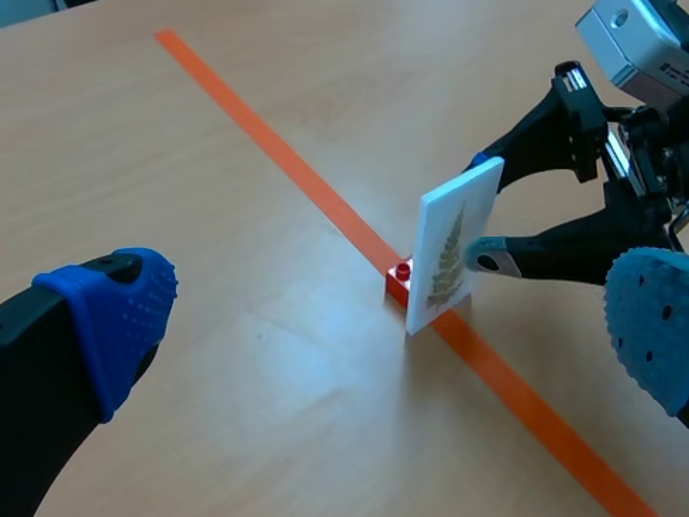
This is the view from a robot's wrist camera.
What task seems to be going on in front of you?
A robot gripper seems to be placing or picking up a thin white tile with a fern-like leaf picture, next to a small red block on an orange line.

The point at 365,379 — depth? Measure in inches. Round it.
13

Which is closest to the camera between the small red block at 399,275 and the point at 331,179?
small red block at 399,275

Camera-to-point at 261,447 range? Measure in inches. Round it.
12

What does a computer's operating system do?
It manages the computer's hardware and lets other programs run on it.

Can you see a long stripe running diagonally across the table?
Yes, an orange one

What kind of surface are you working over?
A light wooden tabletop

